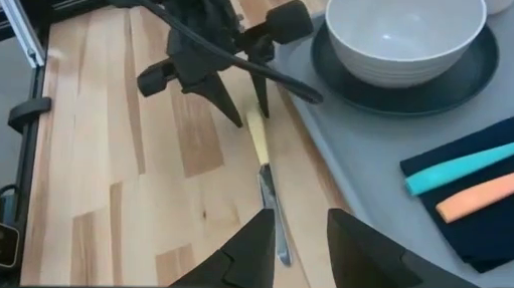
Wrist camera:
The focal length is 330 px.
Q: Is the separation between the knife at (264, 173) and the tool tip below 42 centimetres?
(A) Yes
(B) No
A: (A) Yes
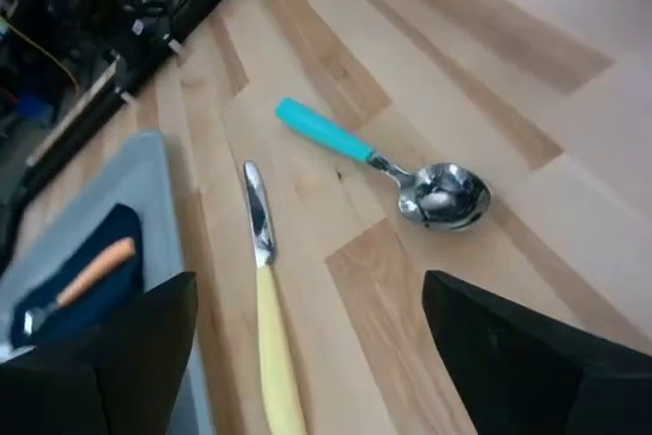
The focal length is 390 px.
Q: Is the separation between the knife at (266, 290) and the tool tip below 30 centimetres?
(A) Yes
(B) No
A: (A) Yes
